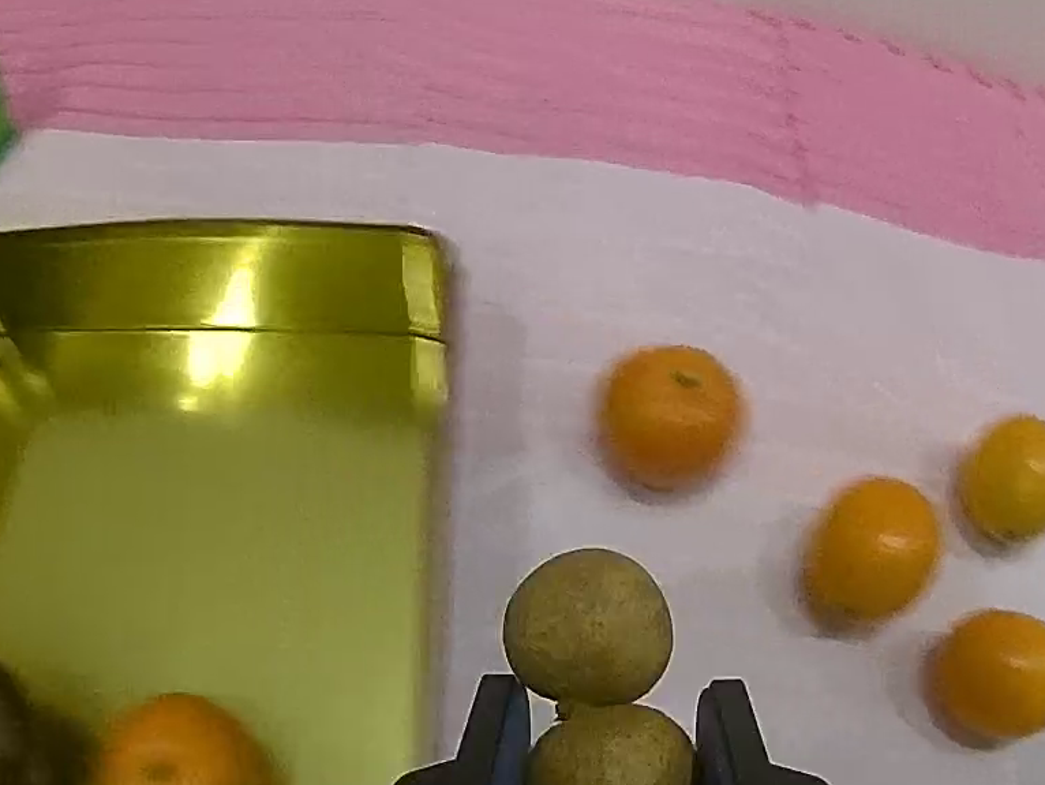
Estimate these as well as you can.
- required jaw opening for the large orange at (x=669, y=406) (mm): 38
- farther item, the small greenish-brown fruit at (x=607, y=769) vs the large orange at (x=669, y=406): large orange
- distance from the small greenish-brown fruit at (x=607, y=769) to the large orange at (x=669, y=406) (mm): 126
